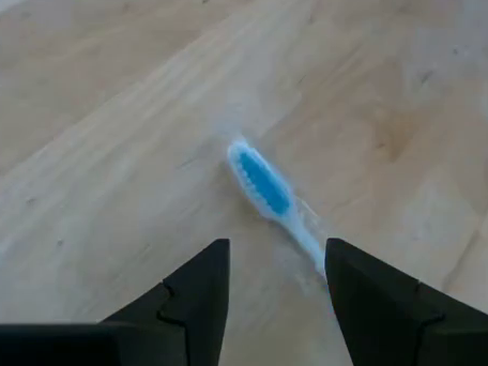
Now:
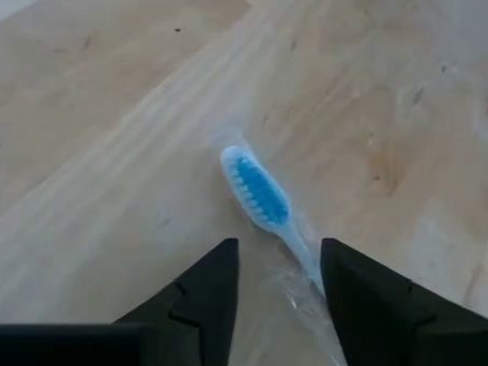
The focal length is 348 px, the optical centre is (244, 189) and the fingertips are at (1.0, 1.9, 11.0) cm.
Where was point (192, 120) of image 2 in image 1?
[211, 81]
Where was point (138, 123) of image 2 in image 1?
[157, 85]
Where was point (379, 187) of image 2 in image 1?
[383, 154]
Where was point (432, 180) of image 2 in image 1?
[436, 151]
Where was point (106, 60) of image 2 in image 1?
[139, 23]
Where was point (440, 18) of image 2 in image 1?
[456, 7]
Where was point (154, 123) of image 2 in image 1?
[173, 85]
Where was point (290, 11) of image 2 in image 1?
out of view
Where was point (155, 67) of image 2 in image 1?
[181, 33]
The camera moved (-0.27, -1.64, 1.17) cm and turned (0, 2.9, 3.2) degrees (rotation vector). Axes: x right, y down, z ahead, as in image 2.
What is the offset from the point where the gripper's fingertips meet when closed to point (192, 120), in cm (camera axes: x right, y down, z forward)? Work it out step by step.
In image 1: (211, 81)
Lens distortion: small
Corrected for the turn = (211, 81) rotated by (0, -2.9, -3.2) degrees = (187, 83)
Parallax in y = 83 - 120 = -37 px
Pixels from centre = 83 - 189 = -106 px
Depth = (focal length · move down - pixels from centre · move ahead) / parallax = (348 · (-1.64) - (-106) · 1.17) / (-37) = (-570.72 - (-124.02)) / (-37) = -446.7 / (-37) = 12.1 cm
Right of the camera = (x - centre x) · depth / focal length = (192 - 244) · 12.1 / 348 = -1.8 cm
Down from the camera = (y - centre y) · depth / focal length = (120 - 189) · 12.1 / 348 = -2.4 cm
From the fingertips = (right, down, depth) - fingertips = (-1.8, -2.4, 12.1) - (1.0, 1.9, 11.0) = (-2.8, -4.3, 1.1) cm
Between the fingers? no
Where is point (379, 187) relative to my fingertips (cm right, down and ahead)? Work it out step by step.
In image 1: (383, 154)
Lens distortion: small
Corrected for the turn = (383, 154) rotated by (0, -2.9, -3.2) degrees = (361, 148)
Parallax in y = 148 - 187 = -39 px
Pixels from centre = 148 - 189 = -41 px
Depth = (focal length · move down - pixels from centre · move ahead) / parallax = (348 · (-1.64) - (-41) · 1.17) / (-39) = (-570.72 - (-47.97)) / (-39) = -522.75 / (-39) = 13.4 cm
Right of the camera = (x - centre x) · depth / focal length = (379 - 244) · 13.4 / 348 = 5.2 cm
Down from the camera = (y - centre y) · depth / focal length = (187 - 189) · 13.4 / 348 = -0.1 cm
From the fingertips = (right, down, depth) - fingertips = (5.2, -0.1, 13.4) - (1.0, 1.9, 11.0) = (4.2, -2.0, 2.4) cm
Between the fingers? no
